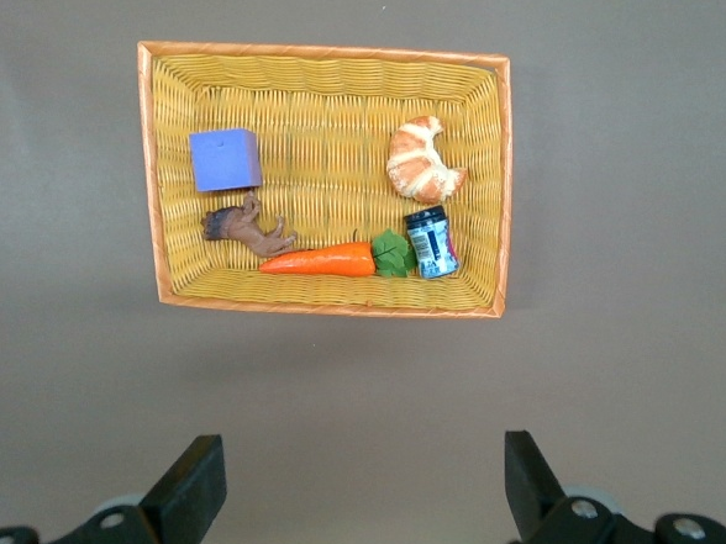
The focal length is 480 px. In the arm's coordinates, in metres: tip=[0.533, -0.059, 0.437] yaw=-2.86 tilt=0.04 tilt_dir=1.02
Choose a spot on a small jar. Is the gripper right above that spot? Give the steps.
Small jar: pixel (426, 226)
Going straight down, the gripper lands at: (394, 269)
Error right in the picture ~ 0.037 m
Error up in the picture ~ 0.050 m
Picture right, in the arm's axes = (cos(yaw), sin(yaw)) = (cos(-2.86), sin(-2.86)) = (-0.961, -0.278)
Picture up, in the arm's axes = (-sin(yaw), cos(yaw)) = (0.278, -0.961)
Move = error right * picture right + error up * picture up = 0.037 * (-0.961, -0.278) + 0.050 * (0.278, -0.961) = (-0.022, -0.058) m
Target = tip + move = (0.533, -0.059) + (-0.022, -0.058) = (0.511, -0.117) m
Distance to move = sqrt((-0.022)**2 + (-0.058)**2) = 0.062 m
Lined up (within 0.02 m)? 0.062 >= 0.02, so no
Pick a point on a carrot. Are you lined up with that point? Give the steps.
Carrot: pixel (343, 258)
Going straight down, the gripper lands at: (394, 269)
Error right in the picture ~ -0.059 m
Error up in the picture ~ 0.013 m
Picture right, in the arm's axes = (cos(yaw), sin(yaw)) = (cos(-2.86), sin(-2.86)) = (-0.961, -0.278)
Picture up, in the arm's axes = (-sin(yaw), cos(yaw)) = (0.278, -0.961)
Move = error right * picture right + error up * picture up = -0.059 * (-0.961, -0.278) + 0.013 * (0.278, -0.961) = (0.060, 0.004) m
Target = tip + move = (0.533, -0.059) + (0.060, 0.004) = (0.593, -0.055) m
Distance to move = sqrt(0.060**2 + 0.004**2) = 0.060 m
Lined up (within 0.02 m)? 0.060 >= 0.02, so no
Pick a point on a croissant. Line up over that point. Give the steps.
Croissant: pixel (417, 174)
Going straight down, the gripper lands at: (394, 269)
Error right in the picture ~ 0.027 m
Error up in the picture ~ 0.108 m
Picture right, in the arm's axes = (cos(yaw), sin(yaw)) = (cos(-2.86), sin(-2.86)) = (-0.961, -0.278)
Picture up, in the arm's axes = (-sin(yaw), cos(yaw)) = (0.278, -0.961)
Move = error right * picture right + error up * picture up = 0.027 * (-0.961, -0.278) + 0.108 * (0.278, -0.961) = (0.004, -0.111) m
Target = tip + move = (0.533, -0.059) + (0.004, -0.111) = (0.537, -0.170) m
Distance to move = sqrt(0.004**2 + (-0.111)**2) = 0.111 m
Already lined up (within 0.02 m)? 0.111 >= 0.02, so no
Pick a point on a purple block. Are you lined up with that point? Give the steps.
Purple block: pixel (226, 164)
Going straight down, the gripper lands at: (394, 269)
Error right in the picture ~ -0.180 m
Error up in the picture ~ 0.120 m
Picture right, in the arm's axes = (cos(yaw), sin(yaw)) = (cos(-2.86), sin(-2.86)) = (-0.961, -0.278)
Picture up, in the arm's axes = (-sin(yaw), cos(yaw)) = (0.278, -0.961)
Move = error right * picture right + error up * picture up = -0.180 * (-0.961, -0.278) + 0.120 * (0.278, -0.961) = (0.206, -0.065) m
Target = tip + move = (0.533, -0.059) + (0.206, -0.065) = (0.739, -0.124) m
Distance to move = sqrt(0.206**2 + (-0.065)**2) = 0.216 m
Lined up (within 0.02 m)? 0.216 >= 0.02, so no
